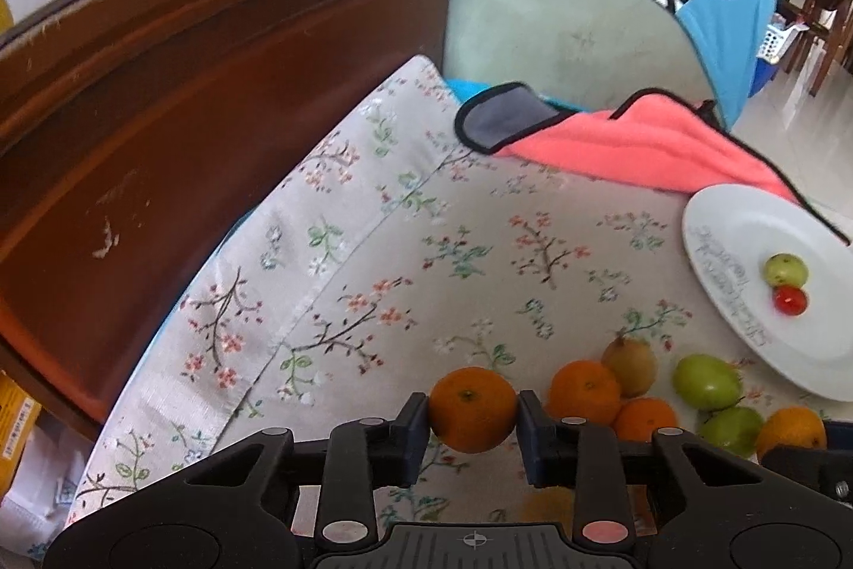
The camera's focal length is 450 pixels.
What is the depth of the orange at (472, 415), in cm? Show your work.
True size ≈ 2.9 cm
Endpoints: (472, 367), (472, 453)
Size in the image = 453 - 367 = 86 px
Distance from the camera = focal length · true size / size in the image = 450 · 2.9 / 86 = 15.2 cm
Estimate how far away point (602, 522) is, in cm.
6.4
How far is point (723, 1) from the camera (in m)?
0.29
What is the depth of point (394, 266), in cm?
24.7
